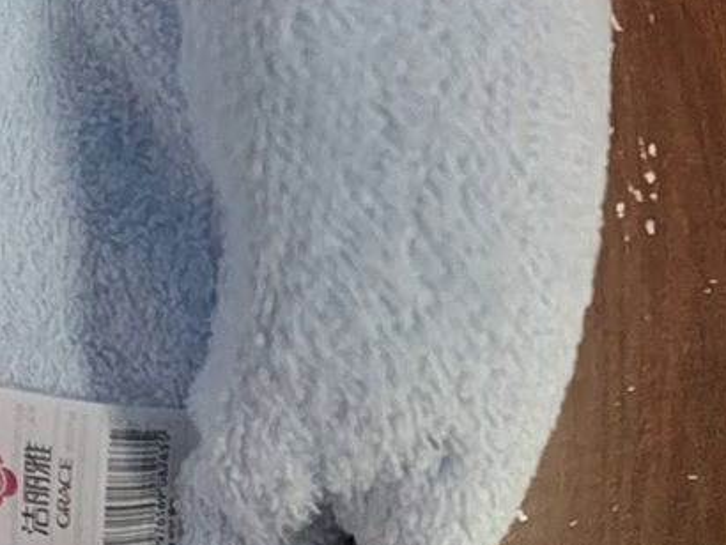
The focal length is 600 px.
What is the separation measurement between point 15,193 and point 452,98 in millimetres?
73

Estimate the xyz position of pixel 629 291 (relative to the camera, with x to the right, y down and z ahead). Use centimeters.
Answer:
(7.4, 0.6, 15.4)

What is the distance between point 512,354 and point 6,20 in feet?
0.319

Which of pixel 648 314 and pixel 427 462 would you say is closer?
pixel 427 462

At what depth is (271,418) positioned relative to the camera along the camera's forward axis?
0.231 feet

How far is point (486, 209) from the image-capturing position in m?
0.063

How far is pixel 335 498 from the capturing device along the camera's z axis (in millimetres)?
71

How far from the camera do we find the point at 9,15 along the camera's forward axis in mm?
85

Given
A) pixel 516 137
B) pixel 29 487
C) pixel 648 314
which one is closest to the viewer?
pixel 516 137

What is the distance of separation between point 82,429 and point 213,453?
31 mm

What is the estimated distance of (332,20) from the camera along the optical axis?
6.0cm

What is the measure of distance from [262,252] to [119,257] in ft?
0.129

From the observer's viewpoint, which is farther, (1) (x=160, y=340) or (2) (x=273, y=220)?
(1) (x=160, y=340)

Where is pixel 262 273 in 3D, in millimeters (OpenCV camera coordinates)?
(-12, 0, 69)

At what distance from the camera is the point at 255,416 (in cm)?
7.1

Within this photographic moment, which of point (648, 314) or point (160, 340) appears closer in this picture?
point (160, 340)

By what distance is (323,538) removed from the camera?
0.253 ft

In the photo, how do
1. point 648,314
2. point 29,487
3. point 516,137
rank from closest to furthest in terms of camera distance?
point 516,137
point 29,487
point 648,314

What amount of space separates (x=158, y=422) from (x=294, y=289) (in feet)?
0.149

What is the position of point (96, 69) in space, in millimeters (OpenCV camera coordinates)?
(-47, -34, 92)

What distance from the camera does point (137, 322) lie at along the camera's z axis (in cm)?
9.5

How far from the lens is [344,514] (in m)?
0.071

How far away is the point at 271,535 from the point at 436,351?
35 mm
